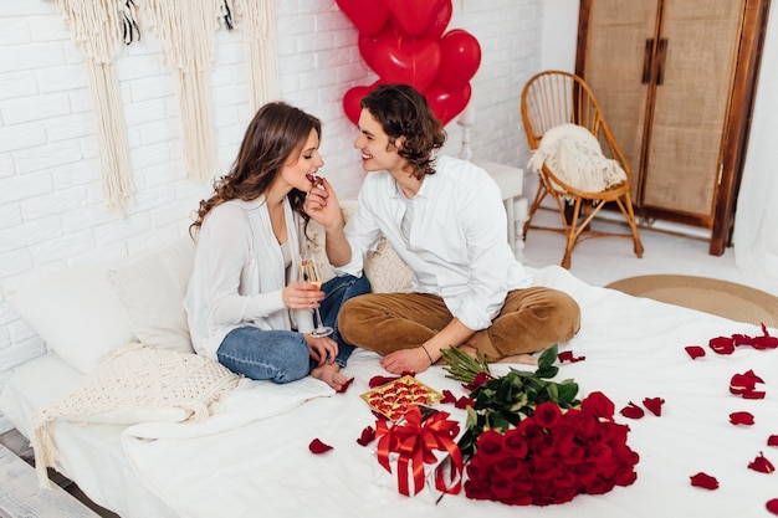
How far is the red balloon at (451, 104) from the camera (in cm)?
311.3
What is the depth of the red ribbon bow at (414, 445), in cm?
163.7
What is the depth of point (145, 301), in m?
2.213
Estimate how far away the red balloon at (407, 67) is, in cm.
289.1
